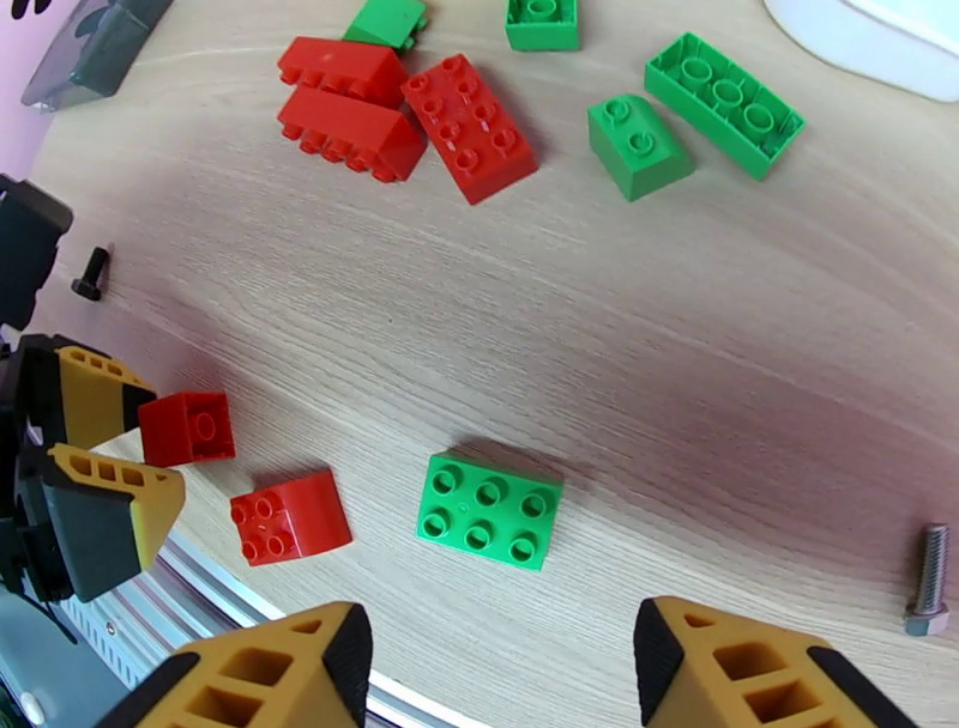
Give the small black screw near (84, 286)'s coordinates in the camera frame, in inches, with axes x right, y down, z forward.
(-10.3, -2.3, 9.1)
